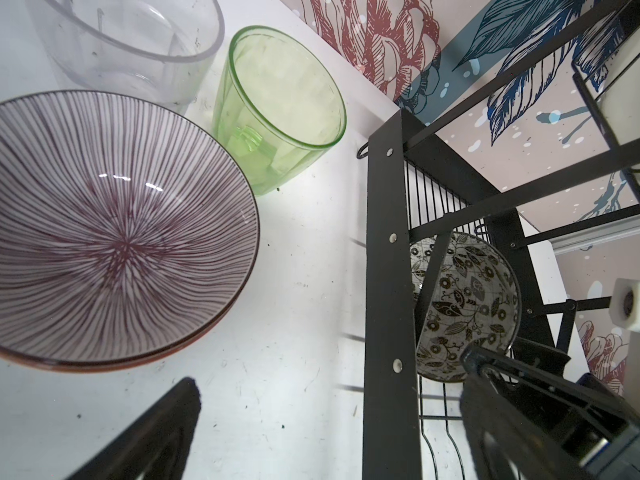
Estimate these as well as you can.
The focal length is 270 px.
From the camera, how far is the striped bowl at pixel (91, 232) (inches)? 6 in
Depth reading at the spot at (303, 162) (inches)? 7 in
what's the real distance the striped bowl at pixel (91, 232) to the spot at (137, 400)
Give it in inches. 3 in
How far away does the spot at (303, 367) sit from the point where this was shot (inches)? 8 in
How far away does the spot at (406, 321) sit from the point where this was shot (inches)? 8 in
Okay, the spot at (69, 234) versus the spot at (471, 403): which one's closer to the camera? the spot at (471, 403)
